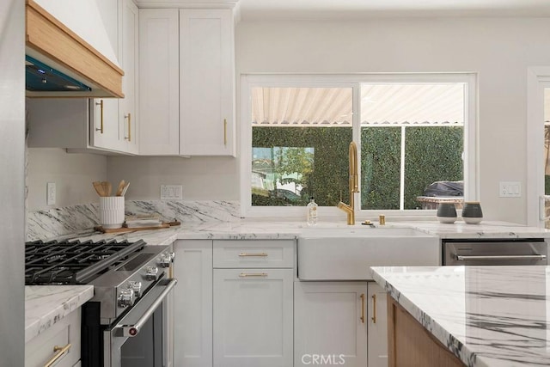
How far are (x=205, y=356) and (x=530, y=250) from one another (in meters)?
2.00

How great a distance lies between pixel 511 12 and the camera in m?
2.97

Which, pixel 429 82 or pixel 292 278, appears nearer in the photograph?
pixel 292 278

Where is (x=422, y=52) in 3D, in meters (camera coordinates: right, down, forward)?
(1.11, -0.99, 3.05)

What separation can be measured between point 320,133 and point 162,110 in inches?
46.4

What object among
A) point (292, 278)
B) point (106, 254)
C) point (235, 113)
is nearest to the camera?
point (106, 254)

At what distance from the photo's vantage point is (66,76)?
150cm

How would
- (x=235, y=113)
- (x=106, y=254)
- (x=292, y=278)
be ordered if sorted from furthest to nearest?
1. (x=235, y=113)
2. (x=292, y=278)
3. (x=106, y=254)

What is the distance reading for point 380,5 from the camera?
9.32 feet

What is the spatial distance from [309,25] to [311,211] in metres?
1.39

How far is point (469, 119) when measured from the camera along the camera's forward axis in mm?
3119

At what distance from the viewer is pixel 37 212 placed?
2057 mm

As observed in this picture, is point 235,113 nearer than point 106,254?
No

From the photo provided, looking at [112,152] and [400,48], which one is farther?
[400,48]

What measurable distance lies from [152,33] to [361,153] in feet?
5.68

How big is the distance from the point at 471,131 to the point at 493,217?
678 mm

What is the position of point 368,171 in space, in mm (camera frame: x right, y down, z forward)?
(726, -94, 3150)

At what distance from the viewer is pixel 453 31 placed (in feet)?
10.0

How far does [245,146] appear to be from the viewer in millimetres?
3082

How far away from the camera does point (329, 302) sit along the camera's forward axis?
2.36m

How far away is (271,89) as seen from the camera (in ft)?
10.3

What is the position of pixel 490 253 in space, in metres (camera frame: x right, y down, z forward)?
(1.26, 0.41, 2.36)

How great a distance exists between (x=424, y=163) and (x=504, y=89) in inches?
31.9
